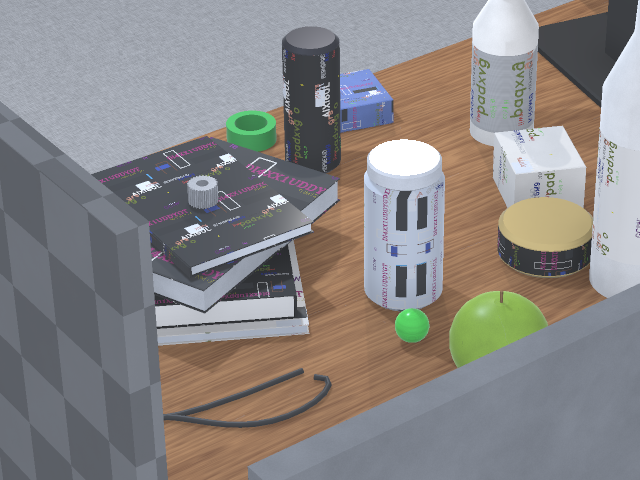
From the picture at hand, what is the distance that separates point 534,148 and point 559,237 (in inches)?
5.05

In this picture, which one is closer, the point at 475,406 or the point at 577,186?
the point at 475,406

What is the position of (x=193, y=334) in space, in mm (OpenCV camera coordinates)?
(-105, 78, 1629)

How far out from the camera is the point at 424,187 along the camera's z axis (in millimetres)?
1601

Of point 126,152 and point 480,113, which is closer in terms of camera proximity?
point 480,113

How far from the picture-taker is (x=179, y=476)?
1490mm

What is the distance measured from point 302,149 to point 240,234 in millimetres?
212

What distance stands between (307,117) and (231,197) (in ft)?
0.512

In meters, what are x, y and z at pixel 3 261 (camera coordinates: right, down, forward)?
(-0.188, 0.013, 1.171)

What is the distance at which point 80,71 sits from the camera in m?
3.452

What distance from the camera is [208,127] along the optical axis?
3279 mm

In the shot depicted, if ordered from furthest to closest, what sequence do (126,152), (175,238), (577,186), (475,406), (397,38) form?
(397,38) > (126,152) > (577,186) > (175,238) > (475,406)

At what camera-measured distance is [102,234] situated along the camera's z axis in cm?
103.8

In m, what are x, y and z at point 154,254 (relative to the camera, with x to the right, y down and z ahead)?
(-0.138, 0.012, 1.644)

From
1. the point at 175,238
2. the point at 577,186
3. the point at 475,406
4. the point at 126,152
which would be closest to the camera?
the point at 475,406

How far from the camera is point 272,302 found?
1635 millimetres

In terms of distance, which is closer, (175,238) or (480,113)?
(175,238)

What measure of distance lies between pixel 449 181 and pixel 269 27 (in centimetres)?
178.4

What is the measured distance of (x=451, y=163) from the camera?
73.64 inches

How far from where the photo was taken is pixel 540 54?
205.4cm

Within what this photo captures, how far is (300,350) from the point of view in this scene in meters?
1.622

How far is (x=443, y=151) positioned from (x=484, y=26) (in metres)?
0.129

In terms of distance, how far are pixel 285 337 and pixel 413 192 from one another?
16.3 cm
